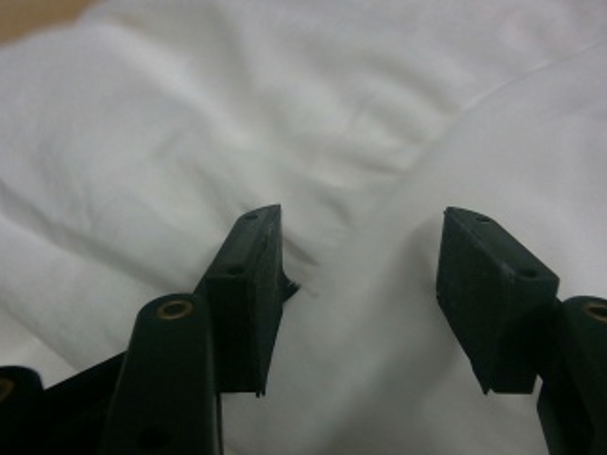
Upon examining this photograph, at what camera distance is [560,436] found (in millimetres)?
62

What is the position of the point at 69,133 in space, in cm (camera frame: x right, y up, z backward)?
(-10.2, 4.1, -18.4)

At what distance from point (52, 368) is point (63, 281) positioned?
0.031 metres

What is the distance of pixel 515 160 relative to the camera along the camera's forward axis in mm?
172

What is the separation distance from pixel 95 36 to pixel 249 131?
0.106m

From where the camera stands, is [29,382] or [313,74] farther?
[313,74]

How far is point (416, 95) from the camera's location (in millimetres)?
195

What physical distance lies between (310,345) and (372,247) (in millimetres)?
46

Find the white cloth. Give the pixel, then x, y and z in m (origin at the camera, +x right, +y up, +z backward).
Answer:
(160,143), at (-0.063, 0.037, -0.184)

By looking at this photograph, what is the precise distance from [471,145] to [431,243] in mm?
57

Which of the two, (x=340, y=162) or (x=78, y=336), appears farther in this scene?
(x=340, y=162)

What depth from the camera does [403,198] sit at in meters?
0.165

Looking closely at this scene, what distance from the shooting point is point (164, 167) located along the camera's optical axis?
0.177m

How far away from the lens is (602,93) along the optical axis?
194mm

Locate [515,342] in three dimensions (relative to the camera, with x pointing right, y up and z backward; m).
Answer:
(0.039, -0.021, -0.074)

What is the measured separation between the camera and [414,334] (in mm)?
127

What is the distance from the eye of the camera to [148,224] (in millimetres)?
162

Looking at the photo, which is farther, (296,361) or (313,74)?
(313,74)
